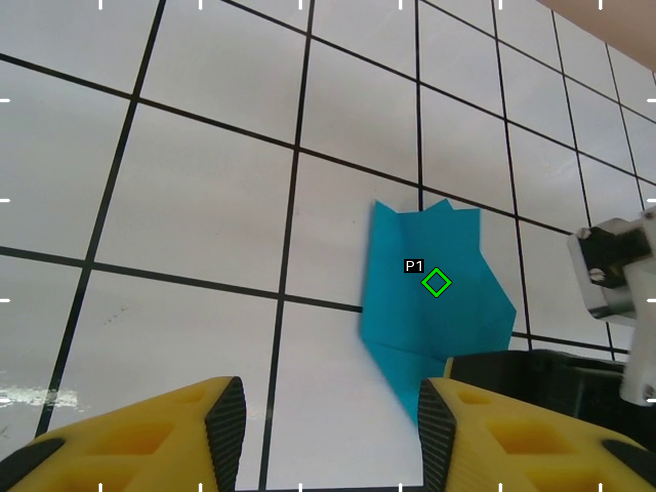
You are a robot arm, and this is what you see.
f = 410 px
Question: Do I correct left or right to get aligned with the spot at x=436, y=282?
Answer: right

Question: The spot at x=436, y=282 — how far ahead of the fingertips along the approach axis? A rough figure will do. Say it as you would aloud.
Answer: seventeen centimetres

